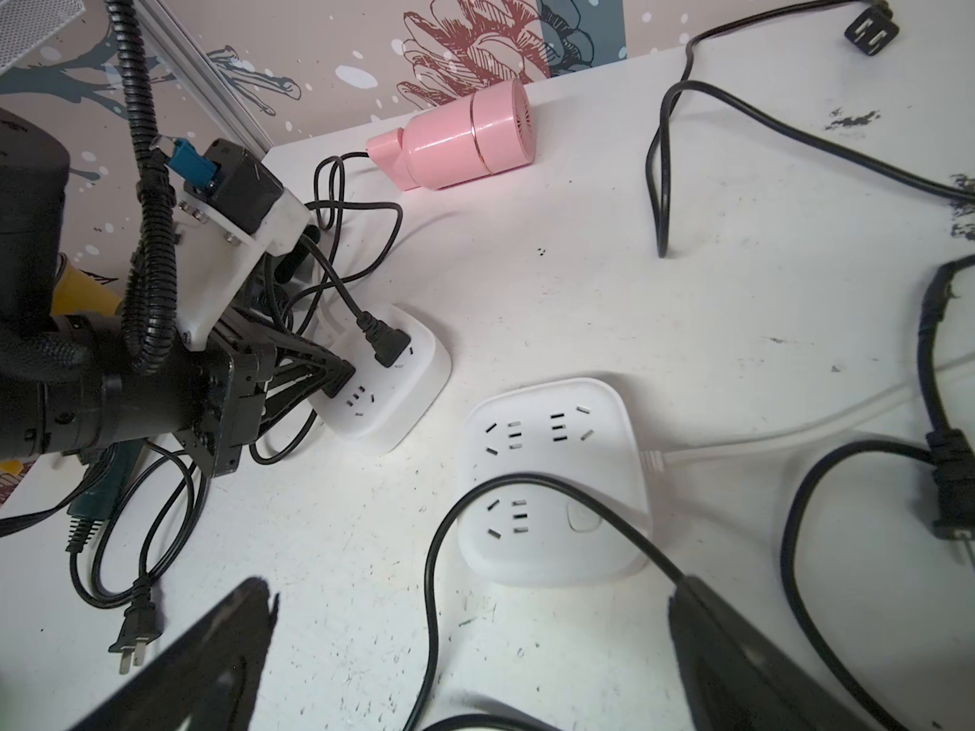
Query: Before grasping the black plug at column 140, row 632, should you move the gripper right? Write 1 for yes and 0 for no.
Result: 0
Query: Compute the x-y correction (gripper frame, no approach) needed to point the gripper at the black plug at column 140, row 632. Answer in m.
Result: To line the gripper up with the black plug at column 140, row 632 in its own frame, it should move 0.240 meters to the left and 0.207 meters down.
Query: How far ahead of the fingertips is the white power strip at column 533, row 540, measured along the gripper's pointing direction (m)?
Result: 0.083 meters along the approach axis.
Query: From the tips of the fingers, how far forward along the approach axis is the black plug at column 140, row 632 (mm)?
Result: 121 millimeters.
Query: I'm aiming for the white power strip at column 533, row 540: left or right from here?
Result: From what I can see, right.
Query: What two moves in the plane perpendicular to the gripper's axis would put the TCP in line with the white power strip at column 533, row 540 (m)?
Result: Move 0.029 meters to the right and 0.075 meters down.
